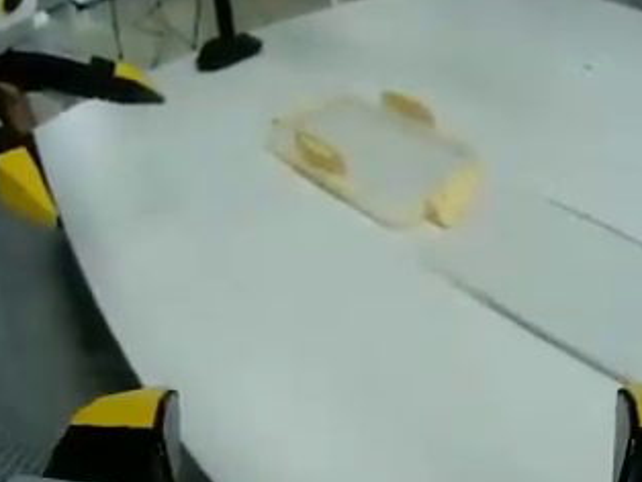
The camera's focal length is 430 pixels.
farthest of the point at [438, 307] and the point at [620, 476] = point at [438, 307]
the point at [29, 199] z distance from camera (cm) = 19.3
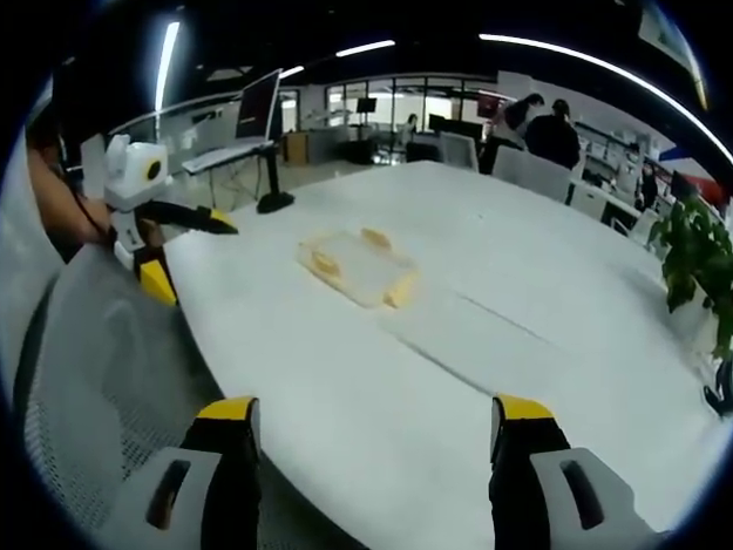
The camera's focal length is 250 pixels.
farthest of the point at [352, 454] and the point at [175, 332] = point at [175, 332]
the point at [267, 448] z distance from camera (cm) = 15.1
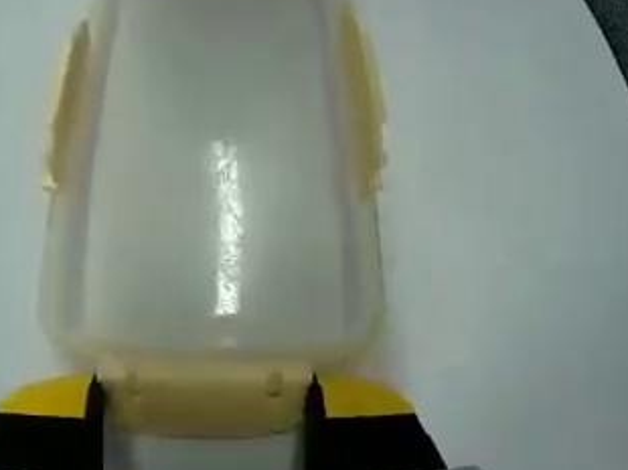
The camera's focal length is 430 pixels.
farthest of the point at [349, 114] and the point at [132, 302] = point at [349, 114]
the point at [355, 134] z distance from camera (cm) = 15.7
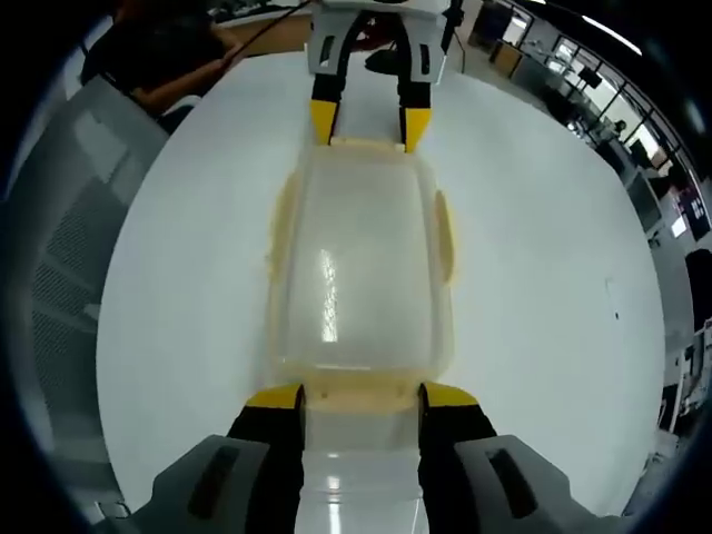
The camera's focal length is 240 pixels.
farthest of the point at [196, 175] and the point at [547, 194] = point at [547, 194]
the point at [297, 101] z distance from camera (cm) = 21.3
